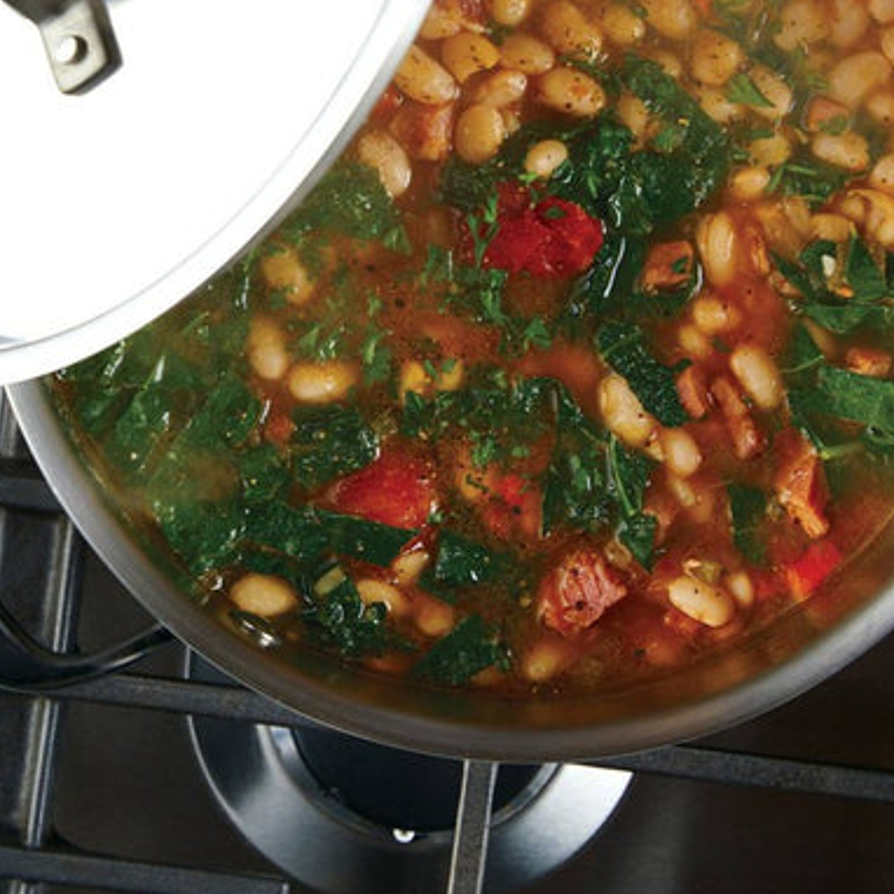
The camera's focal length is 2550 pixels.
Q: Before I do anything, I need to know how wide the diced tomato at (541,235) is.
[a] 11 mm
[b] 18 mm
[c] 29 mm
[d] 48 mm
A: [c] 29 mm
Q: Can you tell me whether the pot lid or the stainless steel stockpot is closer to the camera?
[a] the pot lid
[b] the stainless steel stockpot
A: [a] the pot lid
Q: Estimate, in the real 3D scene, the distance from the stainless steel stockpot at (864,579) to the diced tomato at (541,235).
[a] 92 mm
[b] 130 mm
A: [b] 130 mm
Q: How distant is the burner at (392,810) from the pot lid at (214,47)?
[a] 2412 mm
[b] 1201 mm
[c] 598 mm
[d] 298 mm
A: [d] 298 mm
